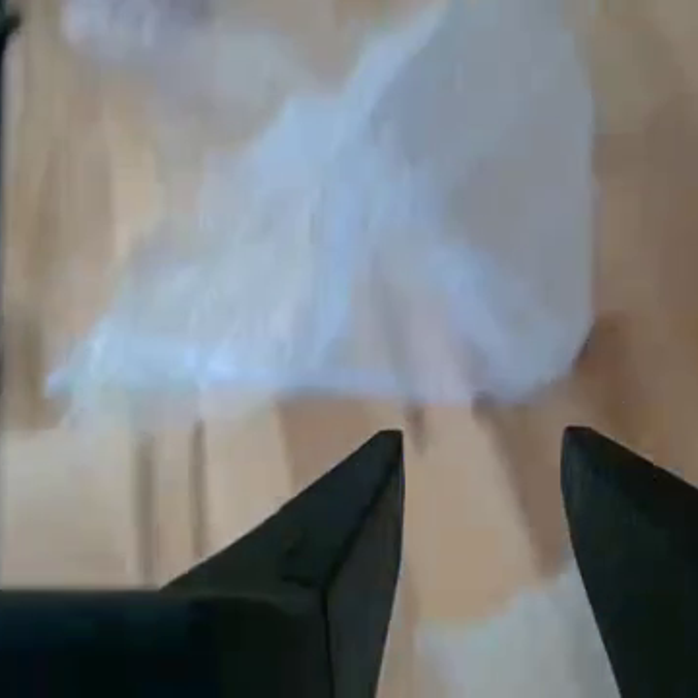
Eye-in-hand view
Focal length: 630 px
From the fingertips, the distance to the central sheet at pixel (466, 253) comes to 18.7 centimeters.
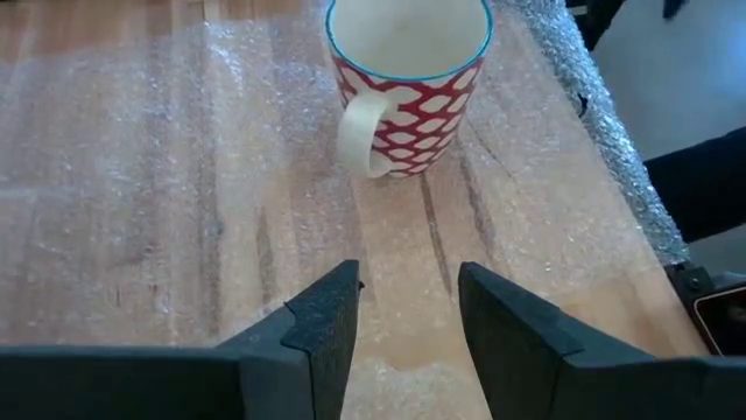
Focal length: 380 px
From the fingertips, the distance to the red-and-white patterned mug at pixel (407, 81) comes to 10.5 centimeters.
